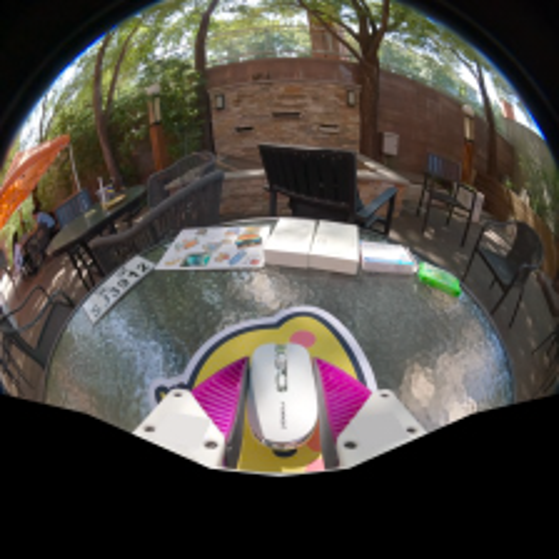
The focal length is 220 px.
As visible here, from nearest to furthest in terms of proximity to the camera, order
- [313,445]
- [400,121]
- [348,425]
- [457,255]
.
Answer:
[348,425]
[313,445]
[457,255]
[400,121]

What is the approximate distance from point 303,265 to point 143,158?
14.174 ft

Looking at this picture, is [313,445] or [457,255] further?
[457,255]

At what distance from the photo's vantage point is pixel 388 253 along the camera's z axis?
0.348 metres

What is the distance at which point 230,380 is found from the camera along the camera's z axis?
10.9 centimetres

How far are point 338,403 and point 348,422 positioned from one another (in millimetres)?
17

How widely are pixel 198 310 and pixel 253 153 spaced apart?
3.894 meters

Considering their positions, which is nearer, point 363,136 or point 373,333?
point 373,333

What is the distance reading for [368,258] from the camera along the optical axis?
13.26 inches

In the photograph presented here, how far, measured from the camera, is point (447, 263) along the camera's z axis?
1.521m

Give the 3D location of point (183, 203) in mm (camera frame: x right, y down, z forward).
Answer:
(-300, -235, 605)

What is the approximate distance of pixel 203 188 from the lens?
651mm

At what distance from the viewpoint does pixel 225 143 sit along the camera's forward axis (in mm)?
3298

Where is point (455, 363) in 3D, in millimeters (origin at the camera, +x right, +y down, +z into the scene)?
(225, 108, 192)

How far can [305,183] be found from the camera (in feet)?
2.776

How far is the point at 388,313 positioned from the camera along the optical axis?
268 millimetres

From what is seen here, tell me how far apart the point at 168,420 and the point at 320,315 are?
0.226 meters

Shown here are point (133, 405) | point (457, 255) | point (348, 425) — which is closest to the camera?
point (348, 425)

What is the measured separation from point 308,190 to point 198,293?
0.723 metres

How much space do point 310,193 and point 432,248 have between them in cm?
158.4

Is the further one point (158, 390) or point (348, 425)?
point (158, 390)

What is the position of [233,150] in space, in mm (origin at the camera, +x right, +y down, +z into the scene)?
(-840, -2308, 3396)

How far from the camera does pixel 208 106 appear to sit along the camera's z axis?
8.936 ft
